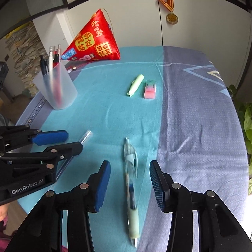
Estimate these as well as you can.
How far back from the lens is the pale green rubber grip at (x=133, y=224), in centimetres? 9.9
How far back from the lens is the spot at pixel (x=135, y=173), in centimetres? 13.6
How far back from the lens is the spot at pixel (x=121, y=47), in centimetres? 40.9
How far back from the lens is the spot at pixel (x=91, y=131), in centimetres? 18.8
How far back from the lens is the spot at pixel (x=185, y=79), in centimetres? 22.2
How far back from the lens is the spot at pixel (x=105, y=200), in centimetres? 12.3
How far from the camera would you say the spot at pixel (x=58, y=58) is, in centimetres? 18.0
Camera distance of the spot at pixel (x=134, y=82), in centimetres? 22.3
